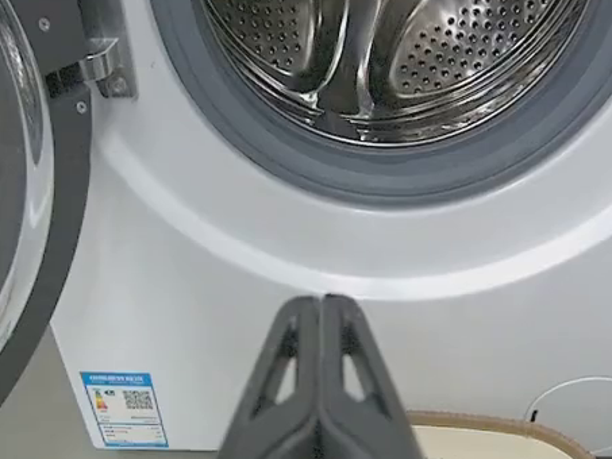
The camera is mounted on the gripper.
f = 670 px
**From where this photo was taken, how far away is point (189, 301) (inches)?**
About 23 inches

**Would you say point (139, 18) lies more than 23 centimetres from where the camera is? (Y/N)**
Y

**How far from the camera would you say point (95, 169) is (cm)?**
About 52 centimetres

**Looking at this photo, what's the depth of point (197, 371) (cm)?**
About 62 centimetres

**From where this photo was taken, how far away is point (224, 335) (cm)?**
About 59 centimetres

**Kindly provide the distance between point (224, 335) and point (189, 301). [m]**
About 0.05 metres

